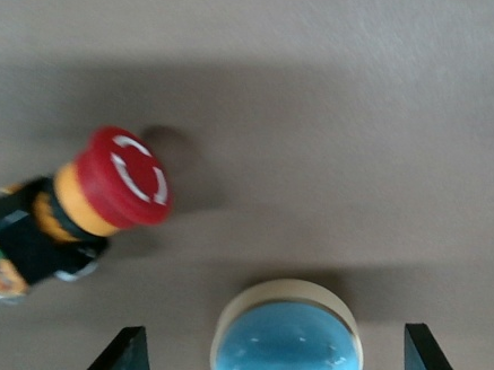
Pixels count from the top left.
Gripper-view vertical move to the red-capped push button at x=66, y=211 ... Up
jaw tip to the blue bell at x=285, y=362 distance ... 1.2 cm
depth to the red-capped push button at x=66, y=211 ... 14.7 cm
the red-capped push button at x=66, y=211 left/right of gripper ... Left
